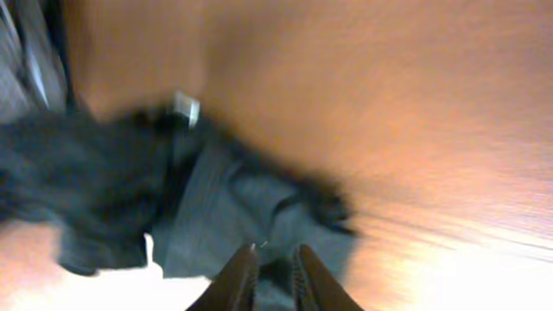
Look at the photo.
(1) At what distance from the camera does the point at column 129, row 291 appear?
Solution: 0.399 metres
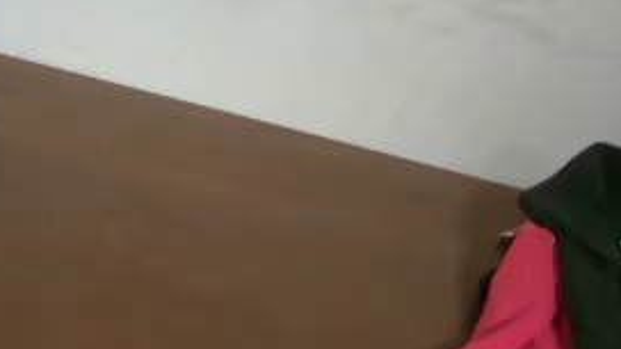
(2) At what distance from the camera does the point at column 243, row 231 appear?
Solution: 0.469 metres
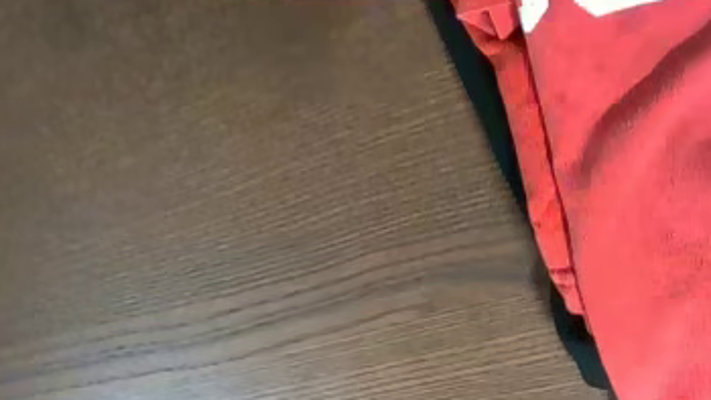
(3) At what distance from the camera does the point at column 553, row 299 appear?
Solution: 0.223 metres
